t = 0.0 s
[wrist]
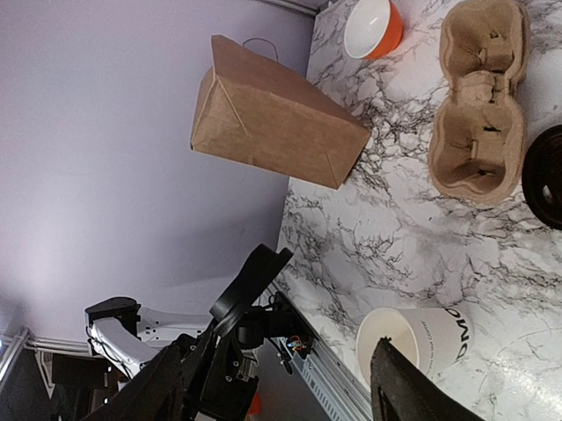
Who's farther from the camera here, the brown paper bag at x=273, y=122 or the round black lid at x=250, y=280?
the brown paper bag
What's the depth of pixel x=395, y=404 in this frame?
7.2 centimeters
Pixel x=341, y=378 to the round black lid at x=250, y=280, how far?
38.3 centimeters
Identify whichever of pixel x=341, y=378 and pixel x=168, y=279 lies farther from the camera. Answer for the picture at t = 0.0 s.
pixel x=168, y=279
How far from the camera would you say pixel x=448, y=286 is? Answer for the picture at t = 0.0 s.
30.7 centimeters
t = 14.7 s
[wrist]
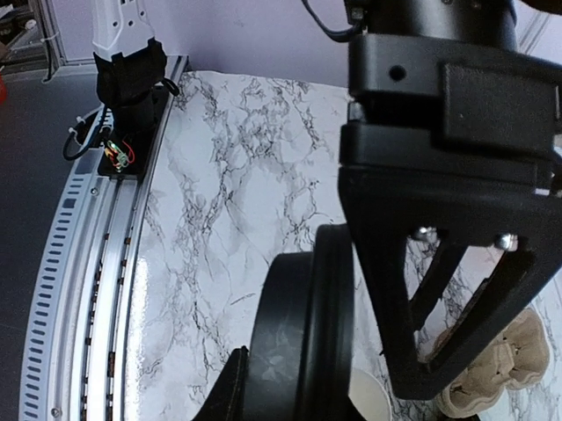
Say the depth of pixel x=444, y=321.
33.9 centimeters
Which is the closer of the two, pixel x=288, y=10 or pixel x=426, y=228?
pixel x=426, y=228
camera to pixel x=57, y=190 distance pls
33.7 centimeters
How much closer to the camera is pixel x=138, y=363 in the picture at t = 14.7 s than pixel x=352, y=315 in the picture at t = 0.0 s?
21.2 centimeters
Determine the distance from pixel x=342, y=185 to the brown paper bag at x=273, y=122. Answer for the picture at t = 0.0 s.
18.7 centimeters
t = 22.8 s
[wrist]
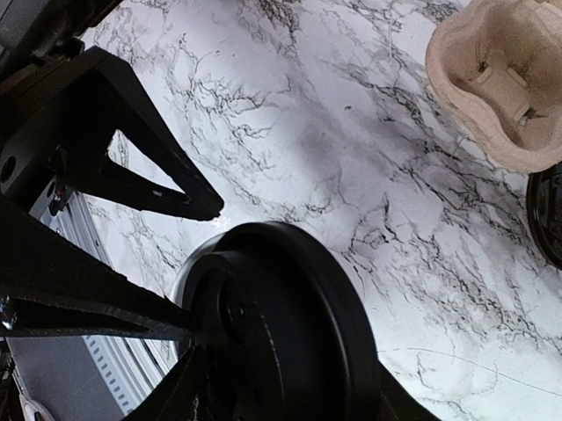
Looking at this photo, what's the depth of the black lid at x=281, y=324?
7.0 centimeters
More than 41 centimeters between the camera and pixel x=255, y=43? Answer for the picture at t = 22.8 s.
no
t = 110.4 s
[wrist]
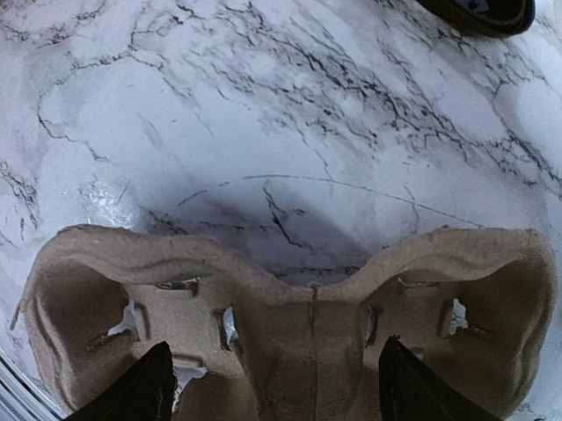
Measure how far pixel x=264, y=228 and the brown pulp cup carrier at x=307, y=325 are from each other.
5.0 centimeters
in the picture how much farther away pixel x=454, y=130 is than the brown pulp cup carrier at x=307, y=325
3.8 centimeters
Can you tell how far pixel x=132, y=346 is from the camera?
12.5 centimeters
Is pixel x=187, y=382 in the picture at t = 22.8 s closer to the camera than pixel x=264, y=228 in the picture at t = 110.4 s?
yes
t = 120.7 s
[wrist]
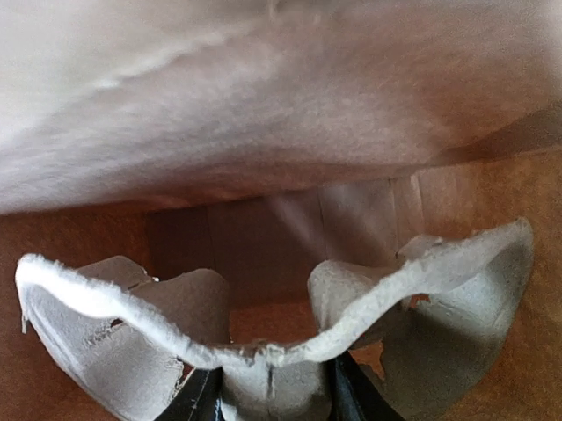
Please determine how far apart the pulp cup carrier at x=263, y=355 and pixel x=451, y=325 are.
8.6 centimeters
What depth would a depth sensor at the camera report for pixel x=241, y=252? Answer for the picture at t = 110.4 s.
12.5 centimeters
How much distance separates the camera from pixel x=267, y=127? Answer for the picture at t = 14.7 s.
46.2 centimeters
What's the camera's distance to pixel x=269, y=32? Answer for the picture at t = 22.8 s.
24.6 centimeters
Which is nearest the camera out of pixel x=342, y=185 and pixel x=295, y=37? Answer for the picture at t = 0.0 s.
pixel x=342, y=185
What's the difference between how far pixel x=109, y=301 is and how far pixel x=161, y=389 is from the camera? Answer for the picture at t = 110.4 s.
3.2 centimeters
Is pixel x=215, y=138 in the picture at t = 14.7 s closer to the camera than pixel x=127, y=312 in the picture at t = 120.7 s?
no
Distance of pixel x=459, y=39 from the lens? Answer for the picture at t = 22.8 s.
14.0 centimeters
